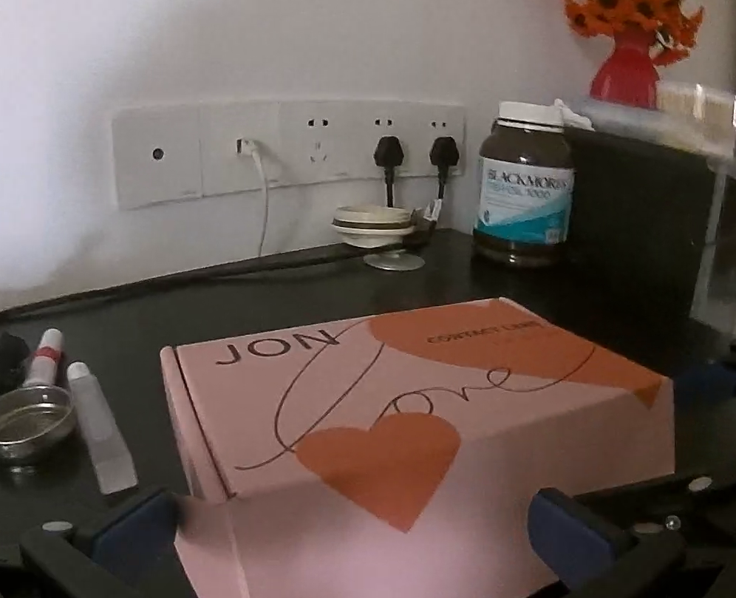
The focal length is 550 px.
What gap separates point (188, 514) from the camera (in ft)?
0.404

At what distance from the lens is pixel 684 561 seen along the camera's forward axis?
76 millimetres

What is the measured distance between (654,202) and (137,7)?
1.699 ft

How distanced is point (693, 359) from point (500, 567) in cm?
30.4

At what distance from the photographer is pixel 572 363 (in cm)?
17.9

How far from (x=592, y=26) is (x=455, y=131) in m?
0.255

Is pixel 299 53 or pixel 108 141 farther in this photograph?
pixel 299 53

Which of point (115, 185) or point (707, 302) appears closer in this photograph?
point (115, 185)

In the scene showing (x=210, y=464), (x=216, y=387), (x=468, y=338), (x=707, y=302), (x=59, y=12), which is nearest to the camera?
(x=210, y=464)

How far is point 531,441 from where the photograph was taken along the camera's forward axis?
14.3 centimetres

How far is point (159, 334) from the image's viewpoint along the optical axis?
362mm

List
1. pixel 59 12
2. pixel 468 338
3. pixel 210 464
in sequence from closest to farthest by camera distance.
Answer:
pixel 210 464 < pixel 468 338 < pixel 59 12

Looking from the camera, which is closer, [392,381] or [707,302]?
[392,381]

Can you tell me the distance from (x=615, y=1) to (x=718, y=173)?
30.1 centimetres

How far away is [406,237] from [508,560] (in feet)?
1.528

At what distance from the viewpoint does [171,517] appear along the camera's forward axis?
0.121 meters

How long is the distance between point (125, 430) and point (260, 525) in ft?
0.558

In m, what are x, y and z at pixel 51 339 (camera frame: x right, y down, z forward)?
(-0.203, 0.022, 0.313)

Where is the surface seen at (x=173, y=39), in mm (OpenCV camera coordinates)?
(-172, -239, 439)

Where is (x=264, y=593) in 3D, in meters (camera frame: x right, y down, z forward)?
(-0.024, 0.069, 0.115)

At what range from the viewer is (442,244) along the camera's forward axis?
607 mm

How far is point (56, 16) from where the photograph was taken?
1.211ft

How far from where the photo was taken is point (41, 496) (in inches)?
7.85
